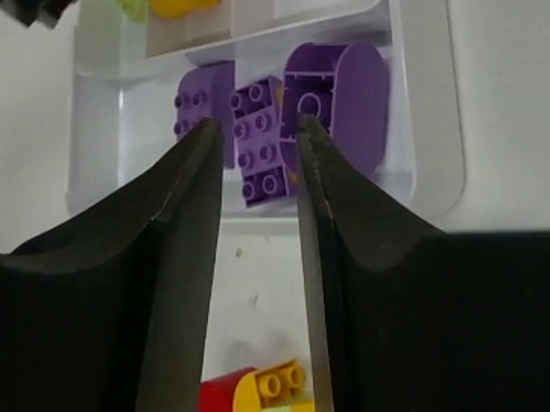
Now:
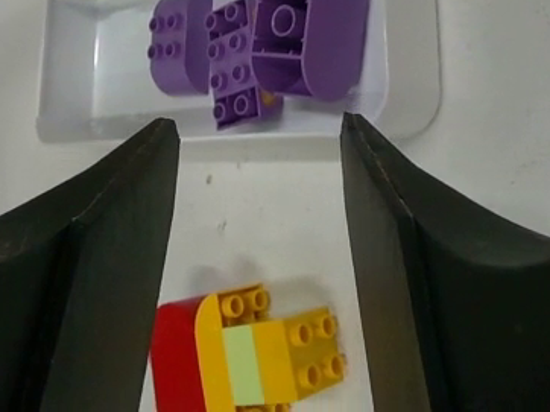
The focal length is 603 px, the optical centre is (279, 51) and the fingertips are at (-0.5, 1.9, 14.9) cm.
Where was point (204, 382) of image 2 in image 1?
out of view
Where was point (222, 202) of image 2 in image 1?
[253, 276]
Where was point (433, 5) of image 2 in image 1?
[453, 86]
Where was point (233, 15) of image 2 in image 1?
[258, 96]
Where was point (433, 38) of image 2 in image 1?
[455, 119]
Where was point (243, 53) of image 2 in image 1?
[269, 134]
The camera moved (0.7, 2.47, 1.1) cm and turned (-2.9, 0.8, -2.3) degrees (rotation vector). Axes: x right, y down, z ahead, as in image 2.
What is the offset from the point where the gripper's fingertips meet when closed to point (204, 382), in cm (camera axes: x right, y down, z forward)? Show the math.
Match in image 1: out of view, so can't triangulate
Depth ≈ 27.1 cm
Right of the camera ≈ -3.4 cm
Down from the camera ≈ 15.1 cm
From the fingertips = (right, down, depth) − fingertips = (-3.4, 15.1, 27.1) − (-0.5, 1.9, 14.9) = (-2.9, 13.2, 12.2) cm
Would closing now pinch that exact spot? no
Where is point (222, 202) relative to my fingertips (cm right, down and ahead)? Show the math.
Match in image 1: (253, 276)
Lens distortion: small
Corrected for the turn = (253, 276) rotated by (2.9, -0.8, 2.3) degrees = (237, 241)
Shift in y = 241 − 202 = 39 px
Pixels from centre = 241 − 51 = 190 px
Depth = (focal length × move down − pixels from centre × move ahead) ÷ shift = (603 × 2.47 − 190 × 1.1) ÷ 39 = (1489.41 − 209) ÷ 39 = 1280.41 ÷ 39 = 32.8 cm
Right of the camera = (x − centre x) × depth ÷ focal length = (222 − 279) × 32.8 ÷ 603 = -3.1 cm
Down from the camera = (y − centre y) × depth ÷ focal length = (202 − 51) × 32.8 ÷ 603 = 8.2 cm
From the fingertips = (right, down, depth) − fingertips = (-3.1, 8.2, 32.8) − (-0.5, 1.9, 14.9) = (-2.6, 6.3, 17.9) cm
Would closing now pinch that exact spot? no
